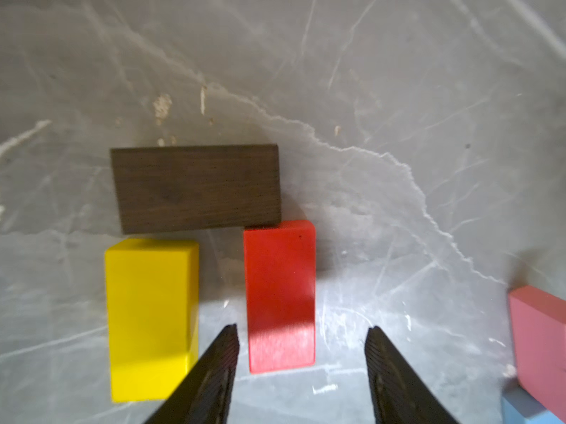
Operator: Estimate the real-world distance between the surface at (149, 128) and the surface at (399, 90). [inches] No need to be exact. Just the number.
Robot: 4
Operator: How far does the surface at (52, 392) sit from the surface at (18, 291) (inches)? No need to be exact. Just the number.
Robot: 2
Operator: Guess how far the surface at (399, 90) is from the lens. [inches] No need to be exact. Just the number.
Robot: 4
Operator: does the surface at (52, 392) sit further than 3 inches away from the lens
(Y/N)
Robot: Y.
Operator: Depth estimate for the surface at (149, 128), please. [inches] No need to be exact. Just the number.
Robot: 4
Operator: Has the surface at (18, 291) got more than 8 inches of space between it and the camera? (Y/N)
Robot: N.
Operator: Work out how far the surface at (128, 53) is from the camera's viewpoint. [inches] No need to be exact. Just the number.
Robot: 4
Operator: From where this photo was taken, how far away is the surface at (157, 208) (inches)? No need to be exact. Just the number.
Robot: 4
